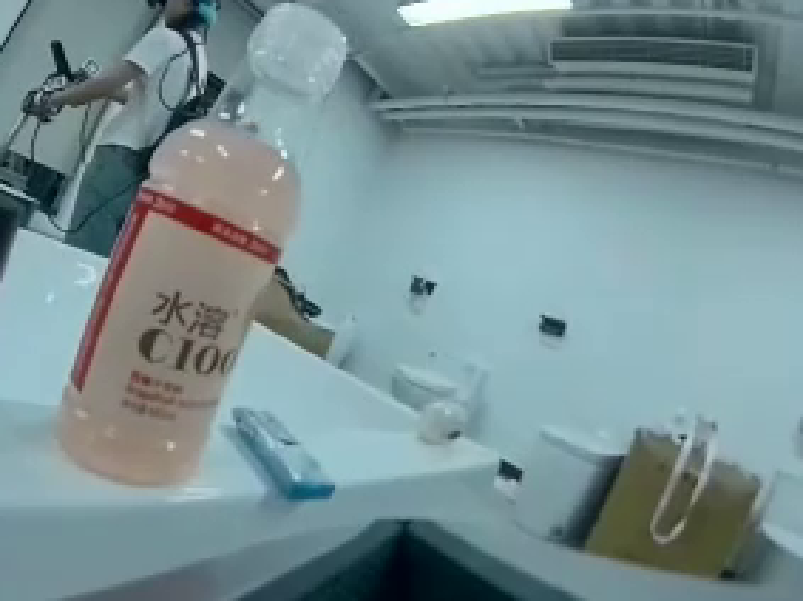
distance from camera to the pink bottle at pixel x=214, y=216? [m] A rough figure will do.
0.14 m.
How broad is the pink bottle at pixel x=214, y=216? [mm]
53 mm.
